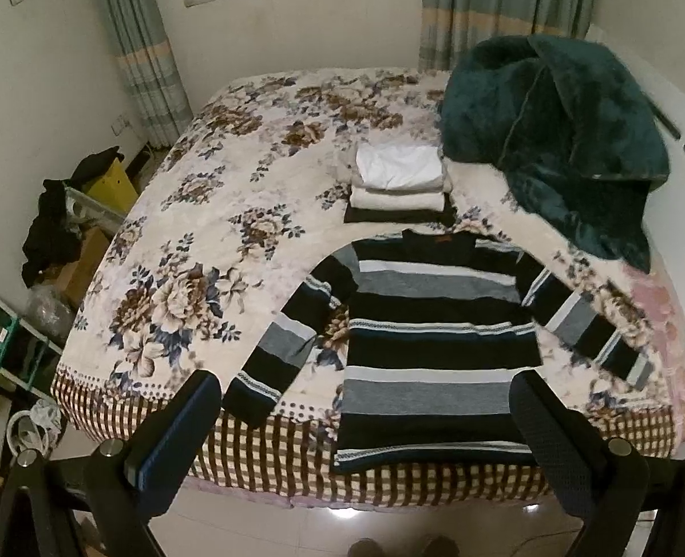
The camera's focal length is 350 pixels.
Operator: In this image, is pixel (83,98) over 260 cm away from the camera?
[A] Yes
[B] No
Robot: [B] No
Operator: For my depth test, please say which of pixel (98,56) and pixel (298,372) is the farther object.
[A] pixel (298,372)
[B] pixel (98,56)
Robot: [B] pixel (98,56)
Operator: Say the depth of pixel (261,178).
[A] 29 cm
[B] 105 cm
[C] 55 cm
[D] 198 cm
Robot: [B] 105 cm
